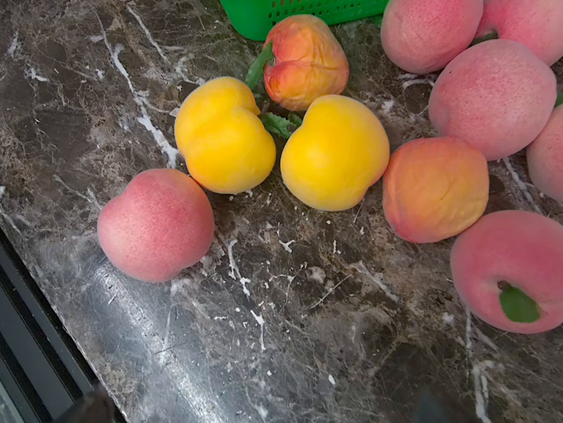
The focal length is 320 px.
(1) From the camera's perspective, should a hand pushing the pink peach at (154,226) sideways away from the gripper start on its left or right side?
Solution: right
(2) Pushing the pink peach away from the leaf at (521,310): left or right, camera view?
Solution: left
(3) From the camera's perspective, if the gripper moves sideways to knock the leaf aside, is the gripper side farthest from the leaf its right or left?
Solution: left
(4) If the image were displayed upside down on a monitor, which of the pink peach or the leaf would a viewer see further up the screen?
Solution: the leaf
